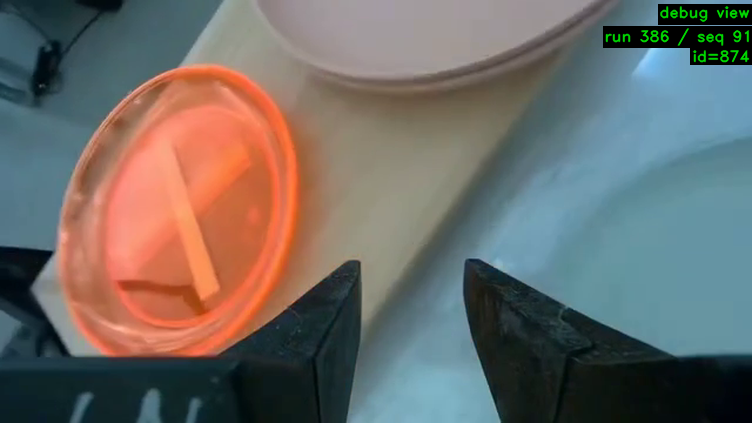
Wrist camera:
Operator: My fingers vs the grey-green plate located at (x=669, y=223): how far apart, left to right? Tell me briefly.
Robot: Should be 115 mm to the right.
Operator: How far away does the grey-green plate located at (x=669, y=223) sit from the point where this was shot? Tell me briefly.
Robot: Its depth is about 163 mm.
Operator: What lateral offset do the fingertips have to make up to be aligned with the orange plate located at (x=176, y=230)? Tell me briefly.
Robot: 125 mm to the left to line up with the orange plate located at (x=176, y=230).
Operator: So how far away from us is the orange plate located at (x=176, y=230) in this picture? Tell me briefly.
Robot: 215 mm, roughly.
